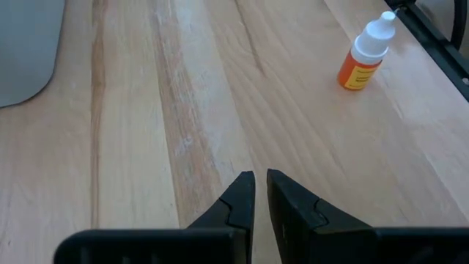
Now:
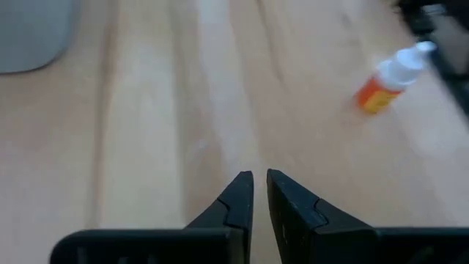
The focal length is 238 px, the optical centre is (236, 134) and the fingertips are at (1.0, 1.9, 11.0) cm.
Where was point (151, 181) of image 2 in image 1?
[144, 183]
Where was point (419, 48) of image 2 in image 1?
[384, 17]
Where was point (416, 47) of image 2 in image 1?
[382, 17]
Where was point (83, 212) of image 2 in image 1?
[84, 216]
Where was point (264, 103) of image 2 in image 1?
[247, 94]
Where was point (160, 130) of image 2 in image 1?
[149, 133]
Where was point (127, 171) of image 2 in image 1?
[122, 175]
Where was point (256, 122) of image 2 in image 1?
[240, 114]
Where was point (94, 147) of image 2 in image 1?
[89, 157]
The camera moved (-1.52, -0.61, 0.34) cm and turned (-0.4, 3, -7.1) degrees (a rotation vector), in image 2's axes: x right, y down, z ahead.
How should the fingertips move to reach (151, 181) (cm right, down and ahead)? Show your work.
Same point in image 1: (144, 183)
Lens distortion: small
Without the rotation = (144, 183) rotated by (0.4, -3, 7.1) degrees = (124, 170)
Disparity in x = 124 - 151 = -27 px
Pixels from centre = 124 - 236 = -112 px
Depth = (focal length * move right - pixels from centre * move ahead) / disparity = (238 * (-1.52) - (-112) * 0.34) / (-27) = (-361.76 - (-38.08)) / (-27) = -323.68 / (-27) = 12.0 cm
Right of the camera = (x - centre x) * depth / focal length = (151 - 236) * 12.0 / 238 = -4.3 cm
Down from the camera = (y - centre y) * depth / focal length = (181 - 134) * 12.0 / 238 = 2.4 cm
From the fingertips = (right, down, depth) - fingertips = (-4.3, 2.4, 12.0) - (1.0, 1.9, 11.0) = (-5.3, 0.5, 1.0) cm
Between the fingers? no
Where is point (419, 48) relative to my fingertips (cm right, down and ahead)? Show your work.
Same point in image 1: (384, 17)
Lens distortion: small
Without the rotation = (384, 17) rotated by (0.4, -3, 7.1) degrees = (381, 37)
Disparity in x = 381 - 419 = -38 px
Pixels from centre = 381 - 236 = 145 px
Depth = (focal length * move right - pixels from centre * move ahead) / disparity = (238 * (-1.52) - 145 * 0.34) / (-38) = (-361.76 - 49.3) / (-38) = -411.06 / (-38) = 10.8 cm
Right of the camera = (x - centre x) * depth / focal length = (419 - 236) * 10.8 / 238 = 8.3 cm
Down from the camera = (y - centre y) * depth / focal length = (48 - 134) * 10.8 / 238 = -3.9 cm
From the fingertips = (right, down, depth) - fingertips = (8.3, -3.9, 10.8) - (1.0, 1.9, 11.0) = (7.3, -5.8, -0.2) cm
Between the fingers? no
